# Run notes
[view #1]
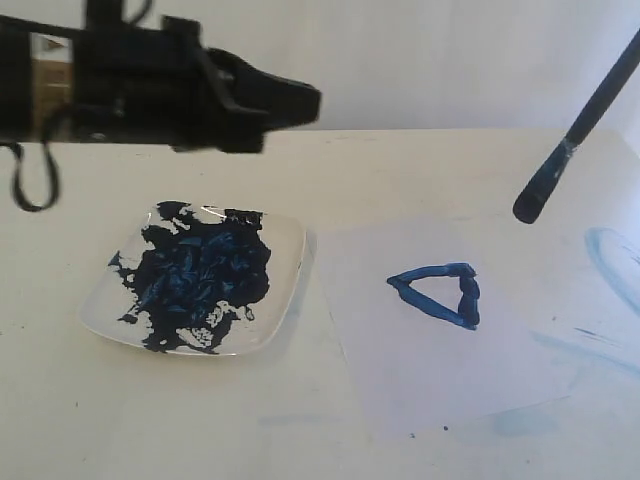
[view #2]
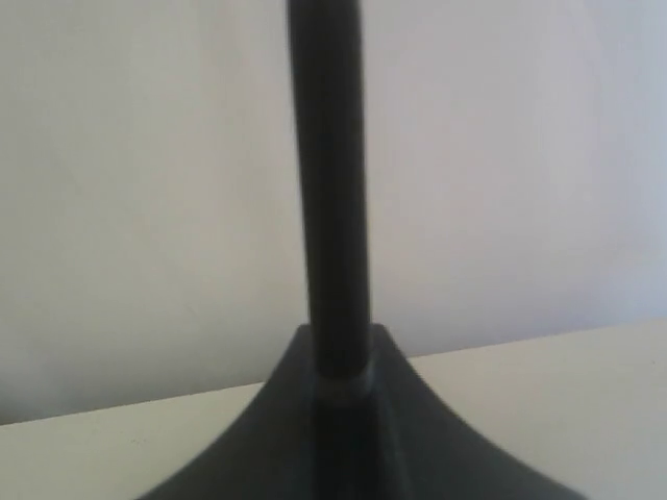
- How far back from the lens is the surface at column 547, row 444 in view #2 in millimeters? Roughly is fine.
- 560 mm
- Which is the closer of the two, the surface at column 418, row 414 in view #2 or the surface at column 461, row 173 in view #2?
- the surface at column 418, row 414 in view #2
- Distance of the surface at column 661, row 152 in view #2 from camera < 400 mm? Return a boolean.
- false
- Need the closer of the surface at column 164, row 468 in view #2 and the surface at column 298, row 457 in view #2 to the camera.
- the surface at column 298, row 457 in view #2
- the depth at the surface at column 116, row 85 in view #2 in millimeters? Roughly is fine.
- 659 mm
